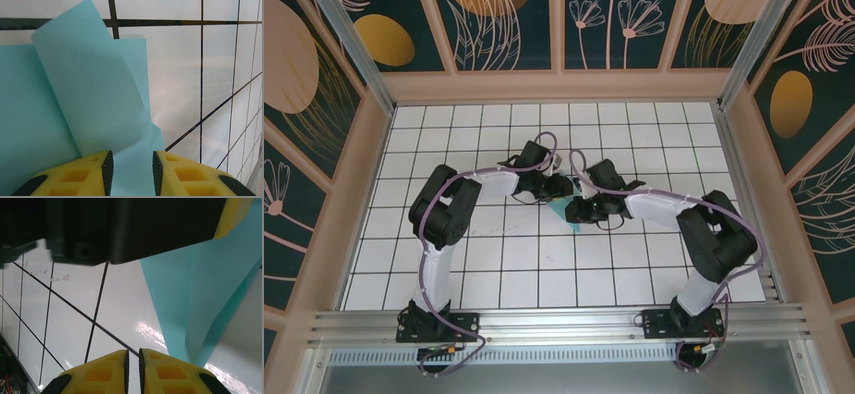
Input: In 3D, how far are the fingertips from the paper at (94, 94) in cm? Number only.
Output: 4.3
